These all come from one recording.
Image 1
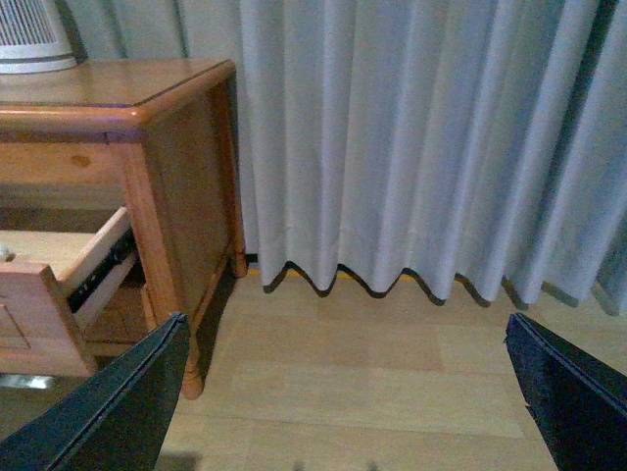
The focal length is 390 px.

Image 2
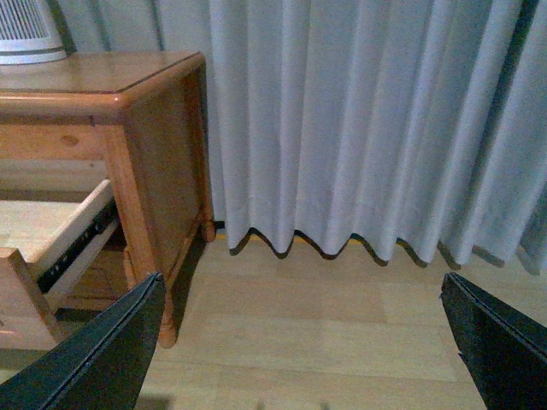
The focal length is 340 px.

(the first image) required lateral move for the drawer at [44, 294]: Left
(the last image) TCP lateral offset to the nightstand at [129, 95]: Left by 19 cm
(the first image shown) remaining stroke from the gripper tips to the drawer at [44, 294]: 19 cm
